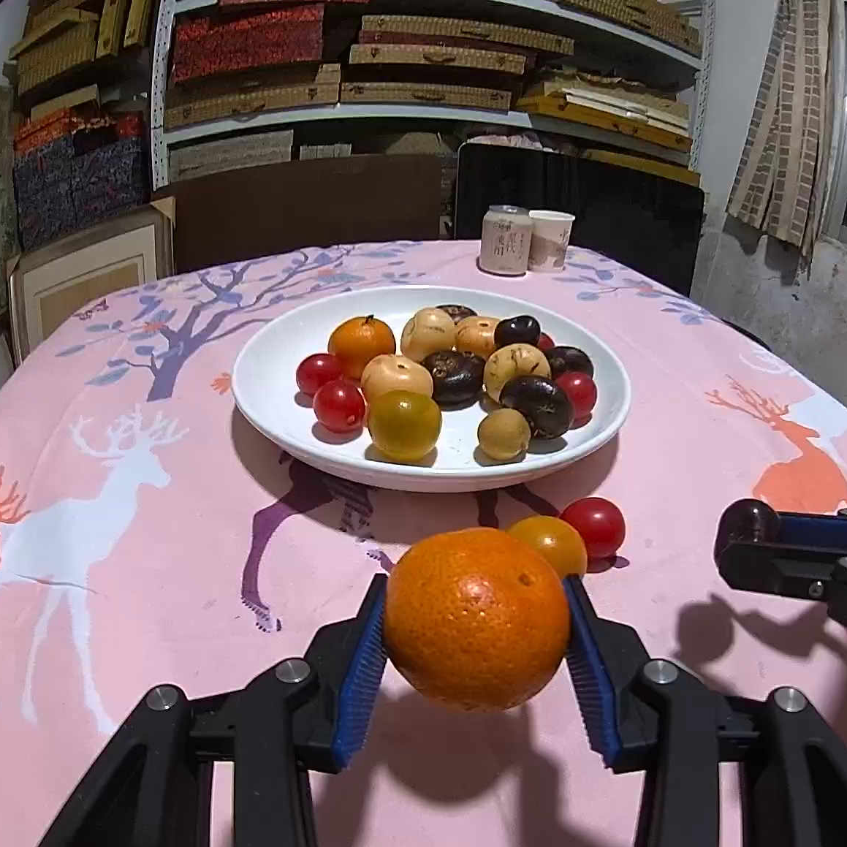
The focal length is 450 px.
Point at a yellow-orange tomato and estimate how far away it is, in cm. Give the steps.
Location: (544, 533)
Opposite edges: (526, 518), (586, 567)
Size in the image = sqrt((586 - 526)^2 + (567 - 518)^2) = 77 px
Actual size ≈ 3.1 cm
Distance from the camera = focal length * actual size / size in the image = 450 * 3.1 / 77 = 18.1 cm
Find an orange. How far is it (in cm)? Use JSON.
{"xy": [475, 609], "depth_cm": 8.9}
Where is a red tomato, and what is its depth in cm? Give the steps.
Location: (593, 517)
Opposite edges: (579, 500), (617, 550)
Size in the image = sqrt((617 - 579)^2 + (550 - 500)^2) = 63 px
Actual size ≈ 2.9 cm
Distance from the camera = focal length * actual size / size in the image = 450 * 2.9 / 63 = 20.7 cm
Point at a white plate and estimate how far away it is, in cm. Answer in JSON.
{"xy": [268, 397], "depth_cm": 25.2}
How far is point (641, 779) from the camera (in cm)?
12.5
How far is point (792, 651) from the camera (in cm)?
16.5
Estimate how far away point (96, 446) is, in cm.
22.5
